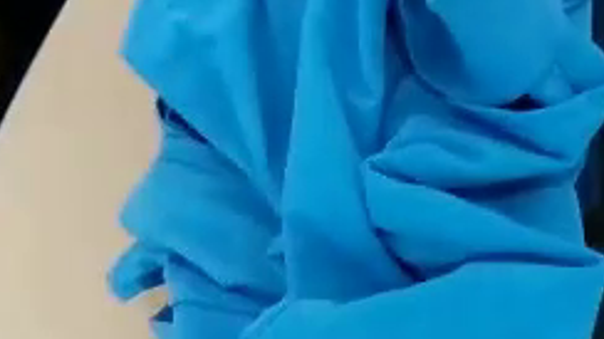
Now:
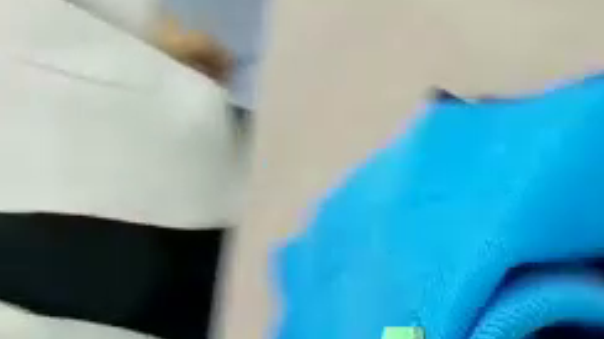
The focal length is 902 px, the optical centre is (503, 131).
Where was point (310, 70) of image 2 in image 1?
out of view
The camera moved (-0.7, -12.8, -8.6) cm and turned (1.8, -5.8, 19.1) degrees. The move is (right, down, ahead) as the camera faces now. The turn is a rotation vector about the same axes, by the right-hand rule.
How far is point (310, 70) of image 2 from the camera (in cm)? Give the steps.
Same point in image 1: out of view, so can't triangulate
Depth: about 61.6 cm
